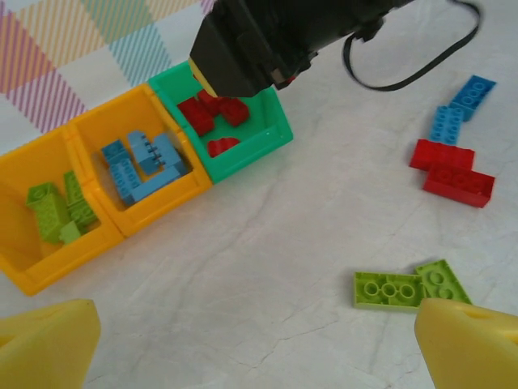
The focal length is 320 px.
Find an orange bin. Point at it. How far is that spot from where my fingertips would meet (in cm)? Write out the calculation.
Where the fingertips would meet: at (257, 315), depth: about 9.3 cm
Orange bin: at (137, 109), depth: about 45.0 cm
Ahead = object depth - fingertip depth = 45.0 - 9.3 = 35.7 cm
Right of the fingertips: about -16.6 cm
Down from the fingertips: about -15.7 cm
Distance = sqrt(ahead^2 + right^2 + down^2) = sqrt(35.7^2 + (-16.6)^2 + (-15.7)^2) = 42.4 cm
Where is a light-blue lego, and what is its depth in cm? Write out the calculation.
Pixel: (468, 99)
Opposite edges: (462, 89), (481, 102)
Apparent size = sqrt((481 - 462)^2 + (102 - 89)^2) = 23 px
Actual size: about 3.1 cm
Distance from the camera = focal length * actual size / apparent size = 320 * 3.1 / 23 = 43.1 cm
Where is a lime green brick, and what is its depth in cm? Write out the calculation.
Pixel: (389, 292)
Opposite edges: (388, 310), (390, 274)
Apparent size = sqrt((390 - 388)^2 + (310 - 274)^2) = 36 px
Actual size: about 3.4 cm
Distance from the camera = focal length * actual size / apparent size = 320 * 3.4 / 36 = 30.2 cm
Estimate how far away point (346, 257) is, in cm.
34.5
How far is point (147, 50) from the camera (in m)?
0.557
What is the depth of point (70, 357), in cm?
8.1
